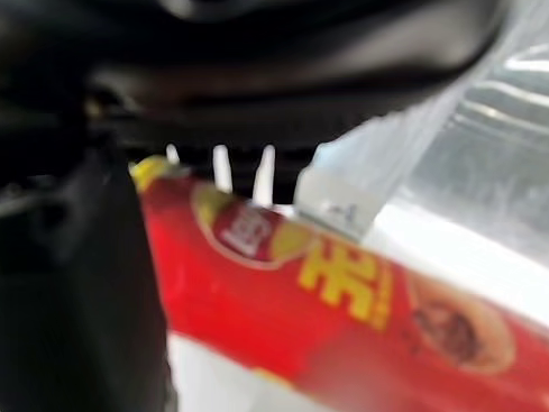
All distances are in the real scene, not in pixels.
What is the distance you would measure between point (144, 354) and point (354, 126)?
0.061 m

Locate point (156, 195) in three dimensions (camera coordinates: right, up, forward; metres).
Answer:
(-0.039, 0.003, 0.109)

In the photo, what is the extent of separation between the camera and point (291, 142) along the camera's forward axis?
0.074 m

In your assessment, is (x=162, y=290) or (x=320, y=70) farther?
(x=162, y=290)

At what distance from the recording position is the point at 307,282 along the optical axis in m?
0.107

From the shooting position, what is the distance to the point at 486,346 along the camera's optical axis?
0.354 feet

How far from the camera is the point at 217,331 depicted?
0.335 feet

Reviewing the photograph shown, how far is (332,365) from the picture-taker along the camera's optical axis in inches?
4.08

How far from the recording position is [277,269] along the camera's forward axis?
4.14 inches

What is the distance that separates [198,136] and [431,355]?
0.092 m

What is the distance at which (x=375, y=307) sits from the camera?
108mm

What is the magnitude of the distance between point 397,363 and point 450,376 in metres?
0.015

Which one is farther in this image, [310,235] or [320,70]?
[310,235]

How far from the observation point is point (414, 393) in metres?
0.103

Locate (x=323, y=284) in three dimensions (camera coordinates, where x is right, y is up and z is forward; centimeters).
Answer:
(1.5, -2.5, 10.8)

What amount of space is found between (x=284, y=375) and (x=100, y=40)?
0.102 metres

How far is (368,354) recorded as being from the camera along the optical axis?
0.103 metres

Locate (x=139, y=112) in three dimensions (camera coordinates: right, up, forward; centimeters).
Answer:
(-2.4, 1.7, 5.9)

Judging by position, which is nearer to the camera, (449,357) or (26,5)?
(26,5)

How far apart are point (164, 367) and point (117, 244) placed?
0.032 m

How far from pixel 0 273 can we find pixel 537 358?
139 mm
